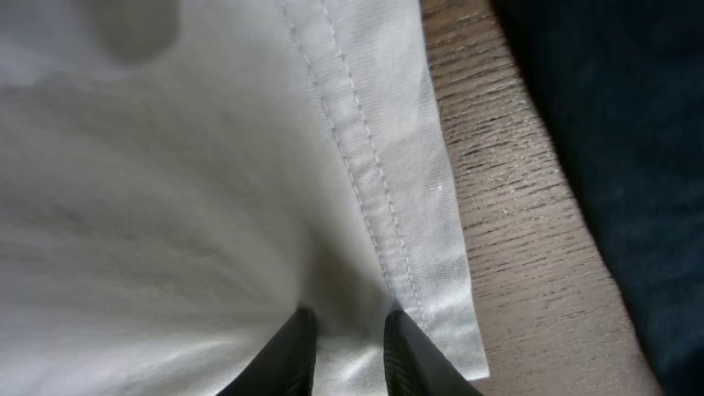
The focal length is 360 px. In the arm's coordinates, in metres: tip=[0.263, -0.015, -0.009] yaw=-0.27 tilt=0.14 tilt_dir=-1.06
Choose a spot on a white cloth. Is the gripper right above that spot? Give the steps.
White cloth: at (228, 186)
Spot straight below the gripper: (347, 319)
Offset right in the image ≈ -0.026 m
Offset up in the image ≈ 0.041 m
Image right, in the arm's axes = (cos(yaw), sin(yaw)) = (cos(-0.27), sin(-0.27)) = (0.964, -0.267)
Image up, in the arm's axes = (-sin(yaw), cos(yaw)) = (0.267, 0.964)
Move = offset right × image right + offset up × image up = -0.026 × (0.964, -0.267) + 0.041 × (0.267, 0.964) = (-0.014, 0.046) m
New position = tip + move = (0.263, -0.015) + (-0.014, 0.046) = (0.249, 0.031) m
Length of the move = √((-0.014)² + 0.046²) = 0.048 m
Lined up (within 0.02 m)? 0.048 ≥ 0.02, so no
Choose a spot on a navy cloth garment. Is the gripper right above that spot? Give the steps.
Navy cloth garment: at (609, 54)
Spot straight below the gripper: (347, 319)
Offset right in the image ≈ 0.043 m
Offset up in the image ≈ 0.069 m
Image right, in the arm's axes = (cos(yaw), sin(yaw)) = (cos(-0.27), sin(-0.27)) = (0.964, -0.267)
Image up, in the arm's axes = (-sin(yaw), cos(yaw)) = (0.267, 0.964)
Move = offset right × image right + offset up × image up = 0.043 × (0.964, -0.267) + 0.069 × (0.267, 0.964) = (0.060, 0.055) m
New position = tip + move = (0.263, -0.015) + (0.060, 0.055) = (0.323, 0.040) m
Length of the move = √(0.060² + 0.055²) = 0.081 m
Lined up (within 0.02 m)? 0.081 ≥ 0.02, so no
